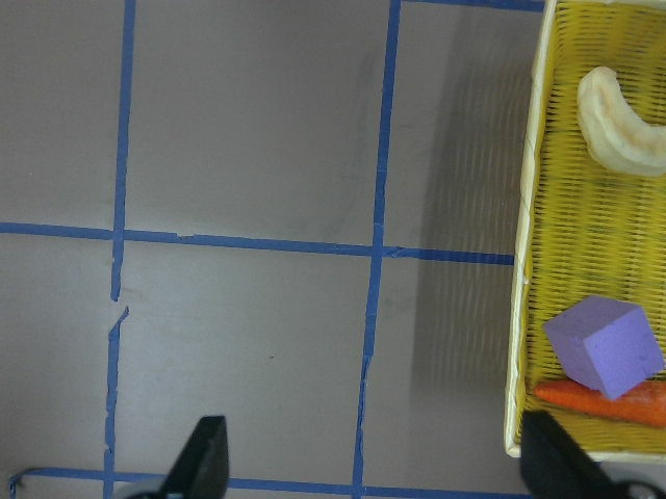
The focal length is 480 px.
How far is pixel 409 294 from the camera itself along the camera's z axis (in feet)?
1.513

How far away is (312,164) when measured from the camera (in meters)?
0.451

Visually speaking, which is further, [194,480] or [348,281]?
[348,281]

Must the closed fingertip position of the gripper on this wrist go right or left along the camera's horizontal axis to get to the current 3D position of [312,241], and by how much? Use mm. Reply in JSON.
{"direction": "left", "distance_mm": 33}

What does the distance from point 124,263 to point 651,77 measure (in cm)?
51.9

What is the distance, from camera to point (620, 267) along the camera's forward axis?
0.454m

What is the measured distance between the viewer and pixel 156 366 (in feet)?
1.522

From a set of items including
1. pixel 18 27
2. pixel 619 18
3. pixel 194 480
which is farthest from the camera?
pixel 18 27

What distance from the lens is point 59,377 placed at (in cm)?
46.4

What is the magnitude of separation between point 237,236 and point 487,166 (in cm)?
24.3

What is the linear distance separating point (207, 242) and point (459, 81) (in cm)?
27.8

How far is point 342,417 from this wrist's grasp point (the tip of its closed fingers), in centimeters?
32.6

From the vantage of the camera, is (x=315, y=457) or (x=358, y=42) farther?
(x=315, y=457)

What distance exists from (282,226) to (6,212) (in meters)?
0.259

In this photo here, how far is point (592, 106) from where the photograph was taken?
0.410 m

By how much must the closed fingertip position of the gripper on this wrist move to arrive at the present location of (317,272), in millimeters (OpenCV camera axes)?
(-28, -37, 298)

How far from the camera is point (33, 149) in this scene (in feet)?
1.466

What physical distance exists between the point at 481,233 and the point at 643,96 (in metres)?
0.193

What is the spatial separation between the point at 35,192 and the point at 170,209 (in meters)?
0.126

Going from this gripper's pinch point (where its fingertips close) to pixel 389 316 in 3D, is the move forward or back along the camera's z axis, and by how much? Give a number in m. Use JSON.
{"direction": "forward", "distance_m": 0.302}

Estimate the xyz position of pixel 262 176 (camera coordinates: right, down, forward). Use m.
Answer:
(-0.067, -0.070, 0.451)

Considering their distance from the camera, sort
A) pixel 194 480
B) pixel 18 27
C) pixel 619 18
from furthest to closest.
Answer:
pixel 18 27 > pixel 619 18 > pixel 194 480

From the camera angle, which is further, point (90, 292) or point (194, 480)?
point (90, 292)

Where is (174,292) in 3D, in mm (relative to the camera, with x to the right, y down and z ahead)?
(-152, 39, 458)

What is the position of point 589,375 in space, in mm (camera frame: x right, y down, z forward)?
(216, 106, 408)

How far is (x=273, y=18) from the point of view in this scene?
44.0cm

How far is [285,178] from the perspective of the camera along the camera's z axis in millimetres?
451
